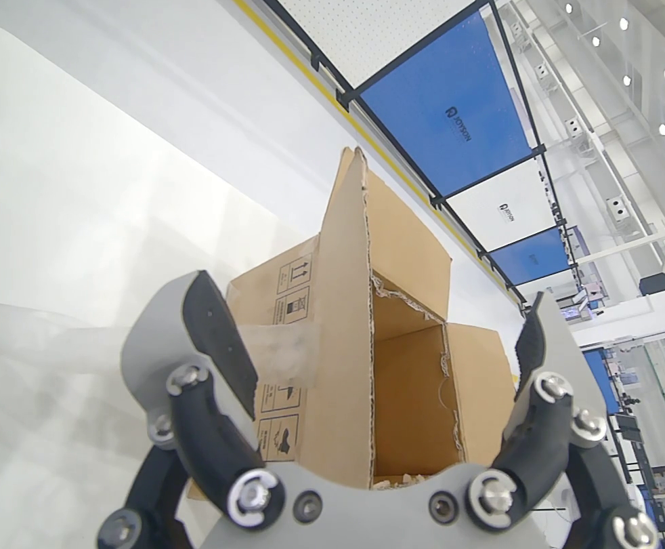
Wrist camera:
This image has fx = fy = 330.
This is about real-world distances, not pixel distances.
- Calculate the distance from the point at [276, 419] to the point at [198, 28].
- 180.1 cm.
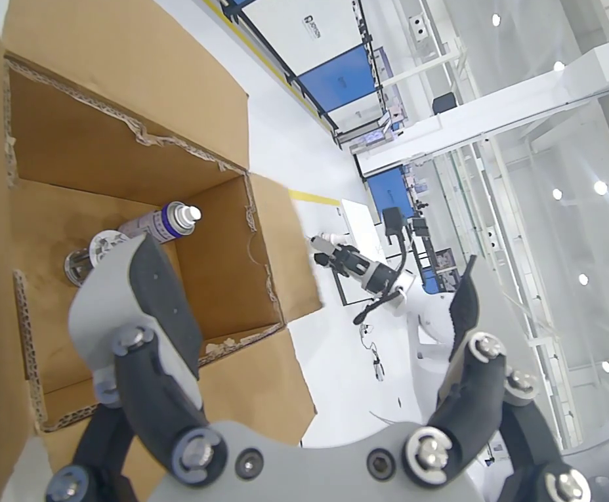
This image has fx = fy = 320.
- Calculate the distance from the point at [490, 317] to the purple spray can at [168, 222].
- 36.1 cm.
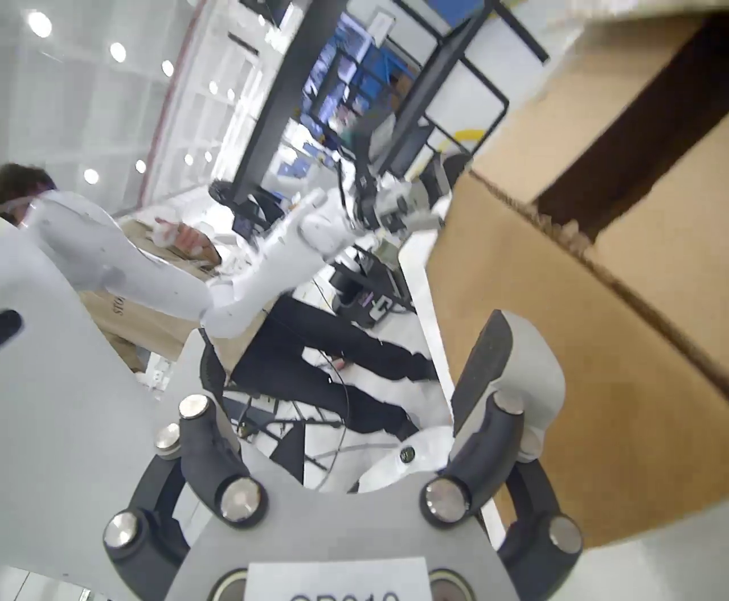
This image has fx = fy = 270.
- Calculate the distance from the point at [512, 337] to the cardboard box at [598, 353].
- 6.8 cm.
